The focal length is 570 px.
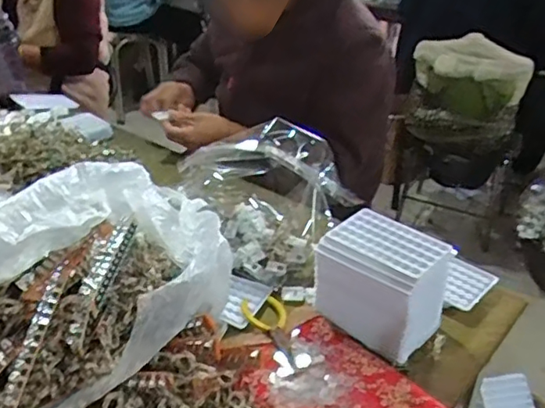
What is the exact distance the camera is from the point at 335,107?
109.0 centimetres

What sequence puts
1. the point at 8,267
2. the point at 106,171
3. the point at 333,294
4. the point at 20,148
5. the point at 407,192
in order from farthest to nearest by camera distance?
1. the point at 407,192
2. the point at 20,148
3. the point at 333,294
4. the point at 106,171
5. the point at 8,267

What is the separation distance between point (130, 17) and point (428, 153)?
1.61m

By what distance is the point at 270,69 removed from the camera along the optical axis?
1.12 meters

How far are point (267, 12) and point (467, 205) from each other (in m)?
1.40

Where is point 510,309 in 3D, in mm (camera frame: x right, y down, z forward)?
(300, 132, 720)

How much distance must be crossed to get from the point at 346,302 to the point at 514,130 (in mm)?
1254

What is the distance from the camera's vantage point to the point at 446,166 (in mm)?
1915

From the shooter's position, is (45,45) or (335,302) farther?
(45,45)

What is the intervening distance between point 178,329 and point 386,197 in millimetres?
1898

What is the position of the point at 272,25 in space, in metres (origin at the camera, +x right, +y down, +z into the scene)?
(0.000, -0.320, 1.017)

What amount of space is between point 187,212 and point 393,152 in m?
1.56

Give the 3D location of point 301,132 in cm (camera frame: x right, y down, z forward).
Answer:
(4.0, -9.8, 78.2)

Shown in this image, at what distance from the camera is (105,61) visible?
172.7cm

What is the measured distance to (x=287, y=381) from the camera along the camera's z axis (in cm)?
59.4

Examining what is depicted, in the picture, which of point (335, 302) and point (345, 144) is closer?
point (335, 302)

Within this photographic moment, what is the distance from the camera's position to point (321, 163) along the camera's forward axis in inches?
31.98

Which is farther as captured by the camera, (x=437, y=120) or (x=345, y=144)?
(x=437, y=120)

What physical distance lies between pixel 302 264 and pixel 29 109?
790 millimetres

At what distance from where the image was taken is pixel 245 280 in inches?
29.60

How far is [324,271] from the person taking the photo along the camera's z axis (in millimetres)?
658

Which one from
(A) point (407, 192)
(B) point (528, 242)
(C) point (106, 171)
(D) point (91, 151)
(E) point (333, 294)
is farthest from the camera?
(A) point (407, 192)

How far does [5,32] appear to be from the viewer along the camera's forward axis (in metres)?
1.22
